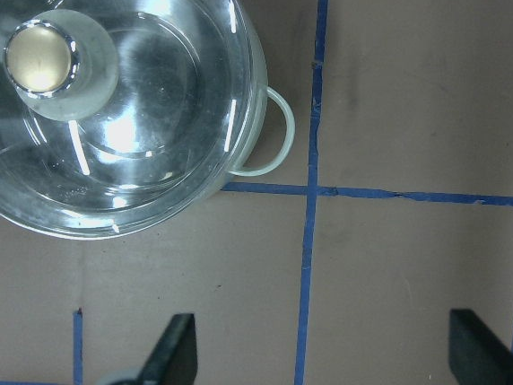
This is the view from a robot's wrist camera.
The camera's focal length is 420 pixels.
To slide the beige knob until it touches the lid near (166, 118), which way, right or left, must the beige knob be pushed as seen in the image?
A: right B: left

A: right

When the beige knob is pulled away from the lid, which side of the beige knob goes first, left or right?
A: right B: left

B: left

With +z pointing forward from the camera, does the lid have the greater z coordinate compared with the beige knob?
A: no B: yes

B: yes

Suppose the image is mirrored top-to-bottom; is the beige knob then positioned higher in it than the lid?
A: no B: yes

A: no

